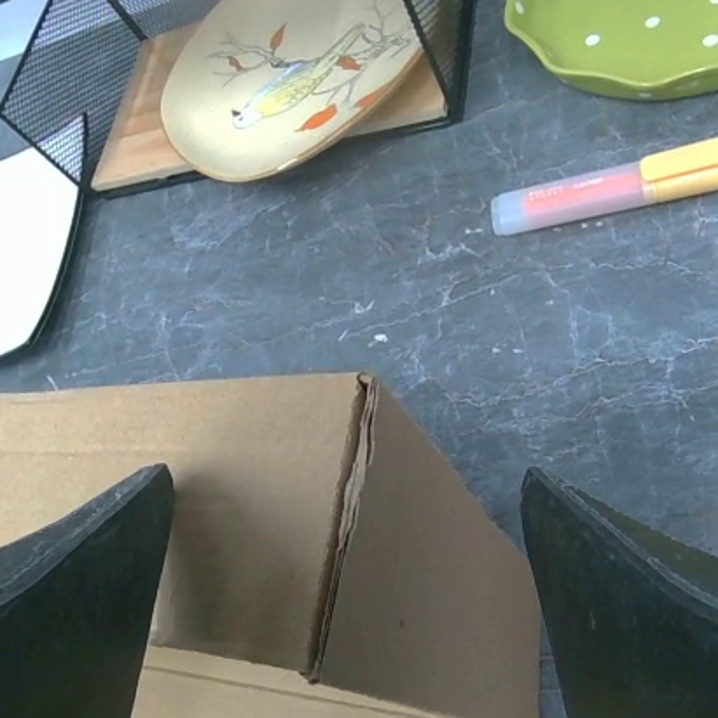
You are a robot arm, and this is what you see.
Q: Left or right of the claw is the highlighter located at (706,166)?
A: right
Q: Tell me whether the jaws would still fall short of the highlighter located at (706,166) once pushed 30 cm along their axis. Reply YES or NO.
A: NO
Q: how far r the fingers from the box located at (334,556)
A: 23 mm
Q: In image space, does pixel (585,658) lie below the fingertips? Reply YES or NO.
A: YES
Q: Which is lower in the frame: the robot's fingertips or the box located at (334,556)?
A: the box located at (334,556)
